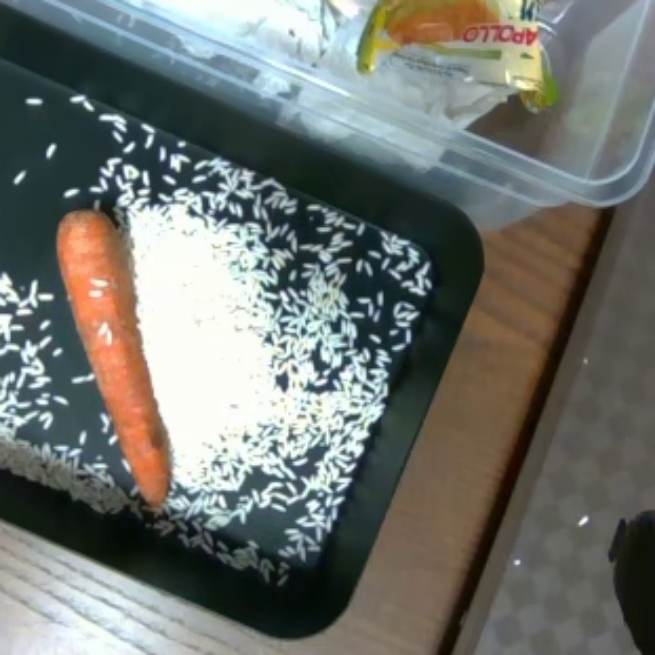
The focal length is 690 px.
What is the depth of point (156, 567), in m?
0.28
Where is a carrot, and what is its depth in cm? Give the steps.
Location: (89, 245)
Edges: (82, 210), (150, 504)
Size in the image = sqrt((150 - 82)^2 + (504 - 210)^2) = 302 px
Real size: about 12.7 cm
Distance from the camera = focal length * real size / size in the image = 690 * 12.7 / 302 = 29.0 cm
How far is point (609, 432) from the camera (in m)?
0.32
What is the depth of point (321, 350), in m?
0.31
